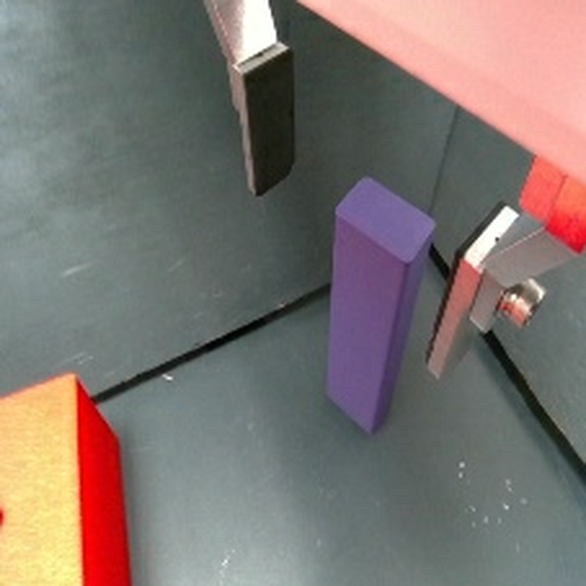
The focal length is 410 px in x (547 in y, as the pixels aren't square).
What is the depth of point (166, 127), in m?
0.211
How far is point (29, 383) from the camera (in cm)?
20.3
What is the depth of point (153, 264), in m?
0.217
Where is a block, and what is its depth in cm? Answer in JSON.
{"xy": [383, 241], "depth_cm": 14.1}
